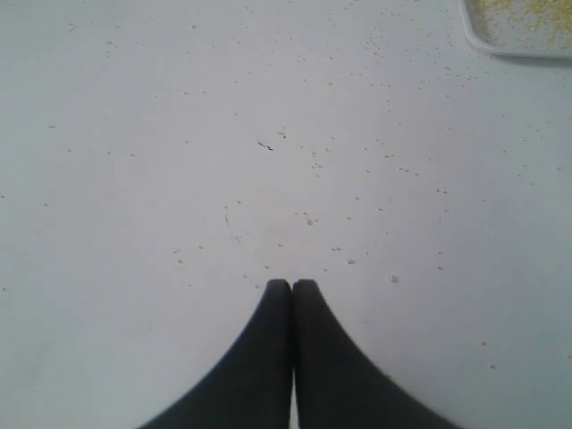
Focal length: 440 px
Find the real distance, not the image one, between the tray near (500, 46) and the spot at pixel (194, 342). Use a full sentence. distance from the tray near (500, 46) to the spot at pixel (194, 342) is roughly 13.7 inches
Find the real distance, not the image one, between the spot at pixel (235, 252) and the spot at pixel (33, 180). Use a full sentence. distance from the spot at pixel (235, 252) to the spot at pixel (33, 180) is roughly 6.1 inches
Find the real distance, not the image one, between the spot at pixel (216, 352) and the spot at pixel (357, 19). Use a full sentence. distance from the spot at pixel (216, 352) to the spot at pixel (357, 19) is roughly 13.3 inches
